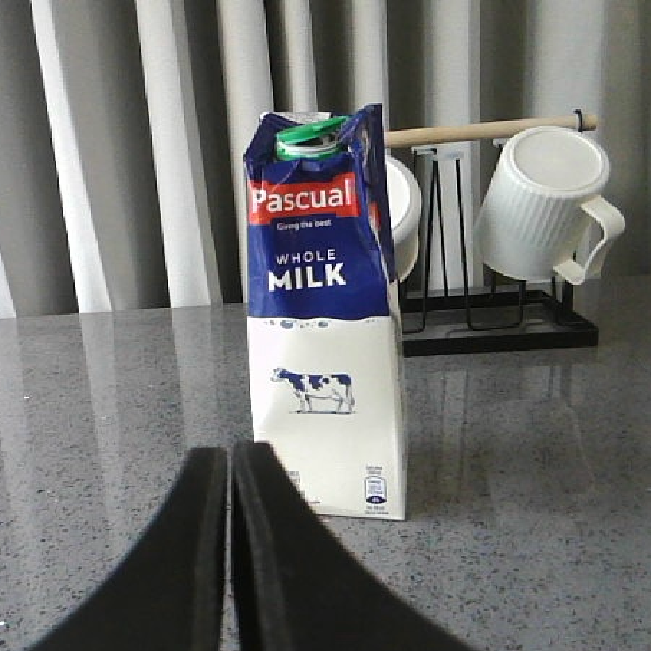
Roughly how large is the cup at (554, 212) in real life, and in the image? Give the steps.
Actual size ≈ 11.7 cm
Opposite edges: (530, 279), (582, 136)
Apparent size = sqrt((582 - 530)^2 + (279 - 136)^2) = 152 px
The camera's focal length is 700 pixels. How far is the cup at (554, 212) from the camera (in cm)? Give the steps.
Distance from the camera = focal length * actual size / apparent size = 700 * 11.7 / 152 = 53.9 cm
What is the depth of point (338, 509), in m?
0.359
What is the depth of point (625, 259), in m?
0.791
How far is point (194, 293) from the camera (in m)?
0.809
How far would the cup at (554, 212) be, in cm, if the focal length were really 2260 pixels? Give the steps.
Distance from the camera = focal length * actual size / apparent size = 2260 * 11.7 / 152 = 174.0 cm
